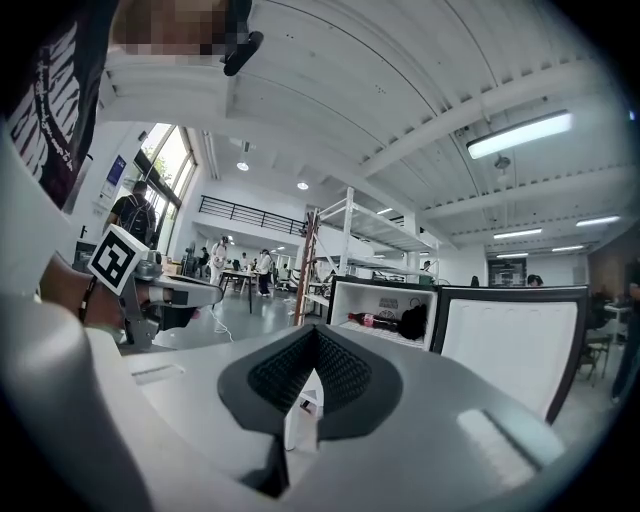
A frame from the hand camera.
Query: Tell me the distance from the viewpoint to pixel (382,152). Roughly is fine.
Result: 167 cm.
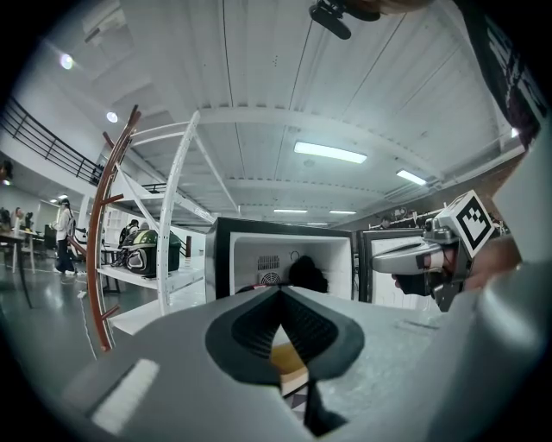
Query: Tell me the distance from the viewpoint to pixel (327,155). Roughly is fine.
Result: 174 cm.
